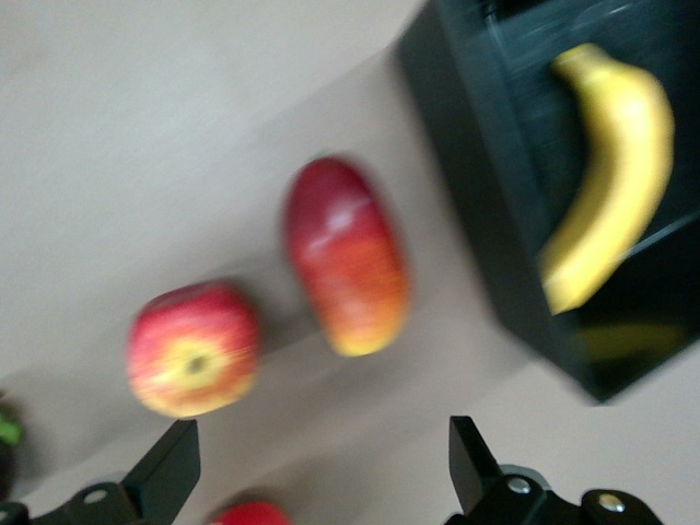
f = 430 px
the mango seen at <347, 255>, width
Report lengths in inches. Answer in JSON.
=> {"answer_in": 2.3}
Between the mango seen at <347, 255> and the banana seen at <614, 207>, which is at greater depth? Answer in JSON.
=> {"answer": "banana"}
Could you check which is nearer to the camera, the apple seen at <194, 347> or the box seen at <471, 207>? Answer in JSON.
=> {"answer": "apple"}
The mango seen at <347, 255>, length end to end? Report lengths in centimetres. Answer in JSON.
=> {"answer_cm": 11.5}
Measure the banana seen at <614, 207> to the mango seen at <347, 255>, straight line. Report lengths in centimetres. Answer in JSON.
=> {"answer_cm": 19.9}
